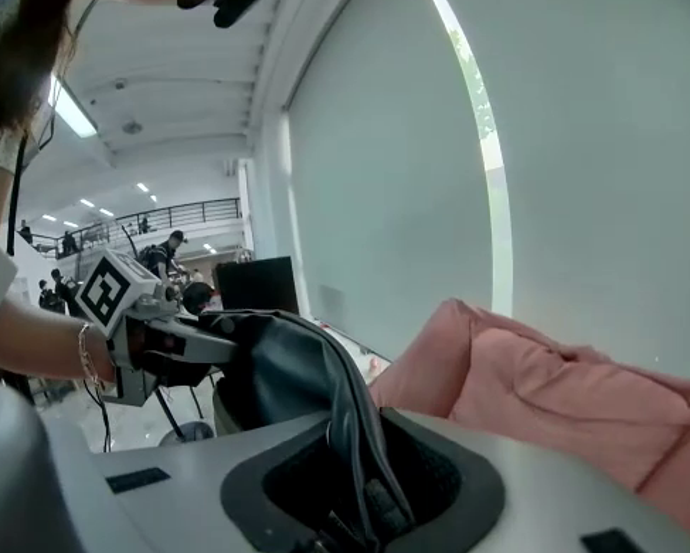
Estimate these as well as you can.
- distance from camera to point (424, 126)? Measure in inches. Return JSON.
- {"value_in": 24.1}
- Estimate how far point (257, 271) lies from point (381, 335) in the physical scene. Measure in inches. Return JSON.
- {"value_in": 27.8}
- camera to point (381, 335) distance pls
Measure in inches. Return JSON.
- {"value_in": 39.7}
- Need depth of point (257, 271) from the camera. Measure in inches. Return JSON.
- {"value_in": 42.6}
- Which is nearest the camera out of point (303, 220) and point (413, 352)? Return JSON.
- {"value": "point (413, 352)"}
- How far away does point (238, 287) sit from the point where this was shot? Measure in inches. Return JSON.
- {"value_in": 40.9}
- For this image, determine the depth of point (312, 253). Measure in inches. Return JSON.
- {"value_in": 65.3}
